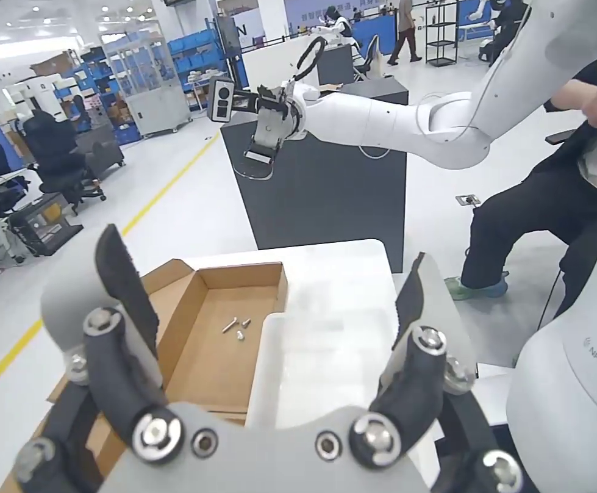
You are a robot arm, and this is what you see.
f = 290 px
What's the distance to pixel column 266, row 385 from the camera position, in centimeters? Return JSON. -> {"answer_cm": 44.9}
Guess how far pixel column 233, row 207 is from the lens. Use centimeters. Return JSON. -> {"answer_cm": 256.6}
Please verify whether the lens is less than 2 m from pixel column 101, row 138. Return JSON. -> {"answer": false}
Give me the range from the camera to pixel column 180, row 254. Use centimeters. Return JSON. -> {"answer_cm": 210.6}
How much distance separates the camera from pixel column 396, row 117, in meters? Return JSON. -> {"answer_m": 0.540}
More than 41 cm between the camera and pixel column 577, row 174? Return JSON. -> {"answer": true}
